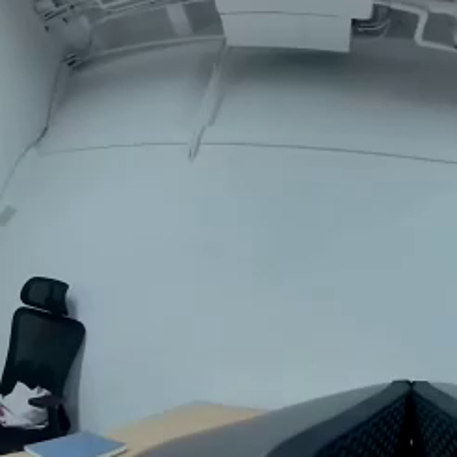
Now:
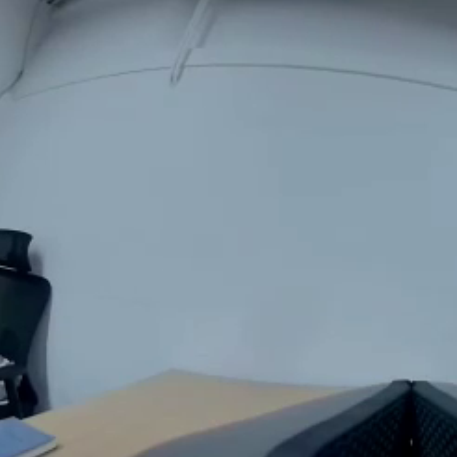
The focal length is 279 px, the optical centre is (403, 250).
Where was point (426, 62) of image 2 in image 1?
[404, 136]
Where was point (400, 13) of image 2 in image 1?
[382, 91]
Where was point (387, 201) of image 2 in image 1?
[371, 261]
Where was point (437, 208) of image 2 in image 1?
[413, 266]
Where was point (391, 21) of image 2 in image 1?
[374, 99]
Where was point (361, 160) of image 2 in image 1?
[349, 228]
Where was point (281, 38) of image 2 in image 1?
[281, 118]
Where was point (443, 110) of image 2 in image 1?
[418, 179]
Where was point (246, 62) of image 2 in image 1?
[252, 141]
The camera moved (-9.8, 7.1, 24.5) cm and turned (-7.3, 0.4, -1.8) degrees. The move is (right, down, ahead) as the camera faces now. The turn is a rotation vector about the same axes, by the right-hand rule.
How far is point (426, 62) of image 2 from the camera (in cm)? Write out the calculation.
Match in image 1: (404, 136)
Lens distortion: too large to triangulate
Estimated depth: about 126.1 cm
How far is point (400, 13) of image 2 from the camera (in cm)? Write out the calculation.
Match in image 1: (382, 91)
Lens distortion: too large to triangulate
Estimated depth: about 130.3 cm
